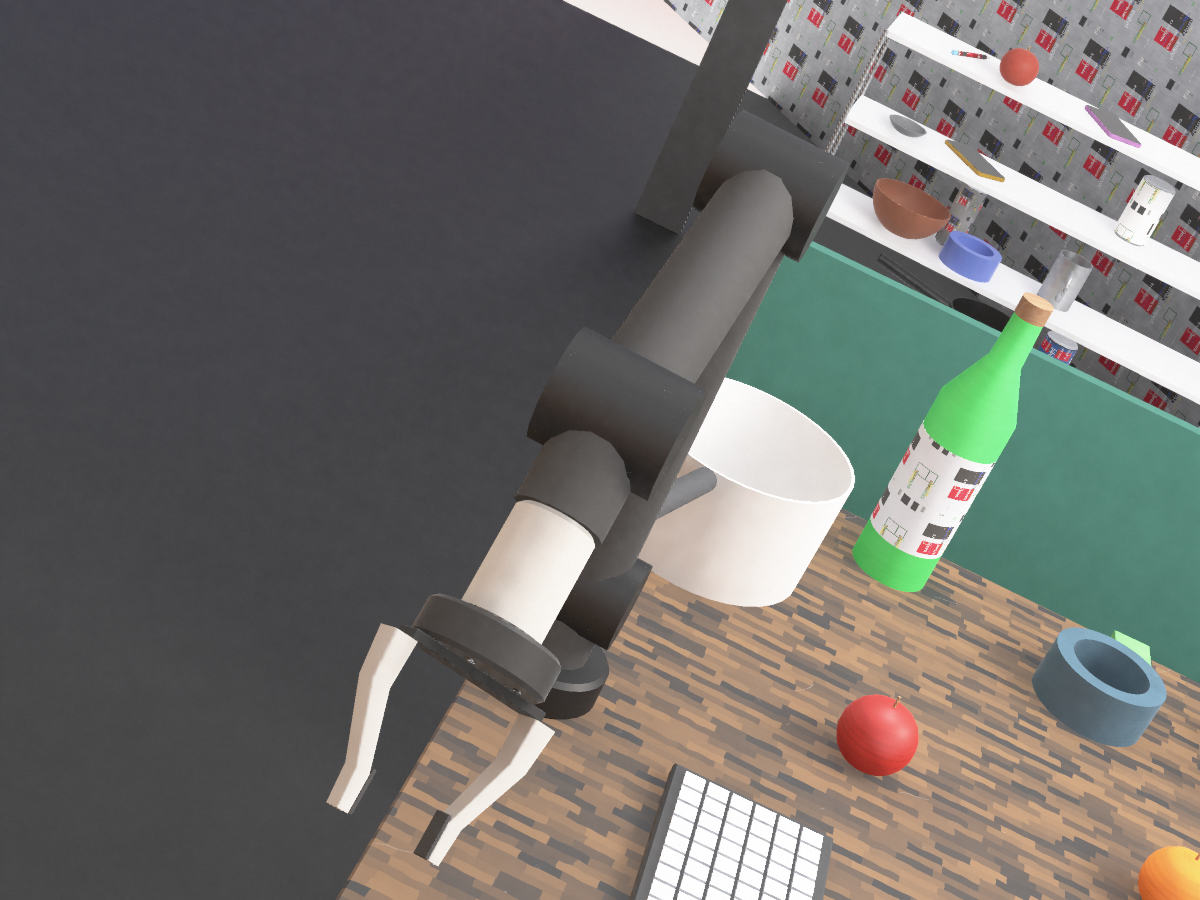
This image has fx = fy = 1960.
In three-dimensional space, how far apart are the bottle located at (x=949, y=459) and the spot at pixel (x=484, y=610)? 84cm.
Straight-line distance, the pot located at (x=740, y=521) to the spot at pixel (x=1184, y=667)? 89cm.
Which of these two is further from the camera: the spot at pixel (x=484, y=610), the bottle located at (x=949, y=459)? The bottle located at (x=949, y=459).
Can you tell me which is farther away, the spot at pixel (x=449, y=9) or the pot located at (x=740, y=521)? The spot at pixel (x=449, y=9).
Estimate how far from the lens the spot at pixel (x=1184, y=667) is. 232cm.
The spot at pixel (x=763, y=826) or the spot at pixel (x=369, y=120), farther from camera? The spot at pixel (x=369, y=120).
